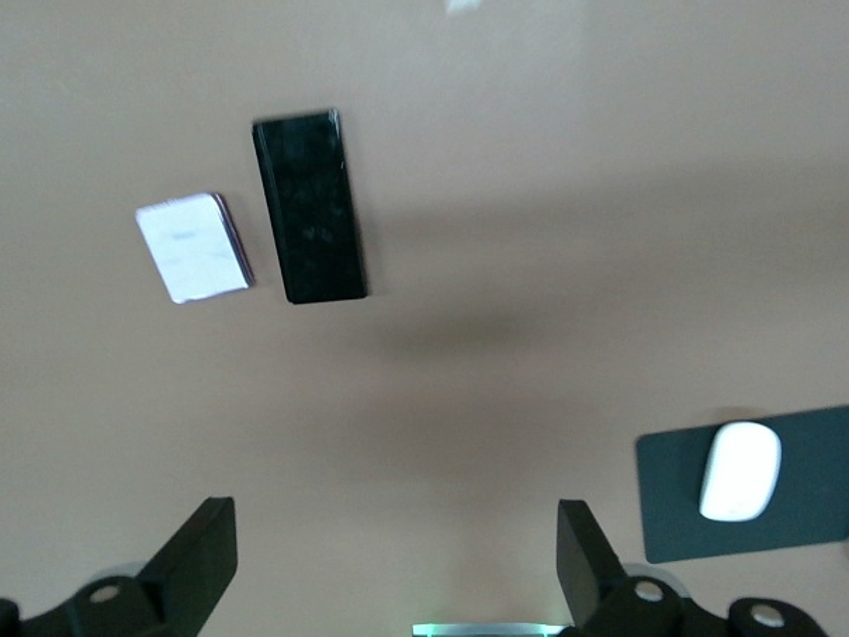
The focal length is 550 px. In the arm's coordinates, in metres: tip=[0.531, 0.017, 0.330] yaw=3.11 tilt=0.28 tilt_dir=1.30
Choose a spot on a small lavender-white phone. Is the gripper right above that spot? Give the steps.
Small lavender-white phone: pixel (193, 246)
Going straight down, the gripper lands at: (443, 246)
Error right in the image ≈ -0.212 m
Error up in the image ≈ 0.005 m
Image right, in the arm's axes = (cos(yaw), sin(yaw)) = (cos(3.11), sin(3.11)) = (-1.000, 0.032)
Image up, in the arm's axes = (-sin(yaw), cos(yaw)) = (-0.032, -1.000)
Move = error right × image right + error up × image up = -0.212 × (-1.000, 0.032) + 0.005 × (-0.032, -1.000) = (0.212, -0.012) m
New position = tip + move = (0.531, 0.017) + (0.212, -0.012) = (0.743, 0.005) m
Distance to move = √(0.212² + (-0.012)²) = 0.212 m
Lined up (within 0.02 m)? 0.212 ≥ 0.02, so no
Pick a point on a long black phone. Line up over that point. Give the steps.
Long black phone: pixel (309, 208)
Going straight down, the gripper lands at: (443, 246)
Error right in the image ≈ -0.110 m
Error up in the image ≈ 0.035 m
Image right, in the arm's axes = (cos(yaw), sin(yaw)) = (cos(3.11), sin(3.11)) = (-1.000, 0.032)
Image up, in the arm's axes = (-sin(yaw), cos(yaw)) = (-0.032, -1.000)
Move = error right × image right + error up × image up = -0.110 × (-1.000, 0.032) + 0.035 × (-0.032, -1.000) = (0.109, -0.039) m
New position = tip + move = (0.531, 0.017) + (0.109, -0.039) = (0.640, -0.022) m
Distance to move = √(0.109² + (-0.039)²) = 0.116 m
Already lined up (within 0.02 m)? 0.116 ≥ 0.02, so no
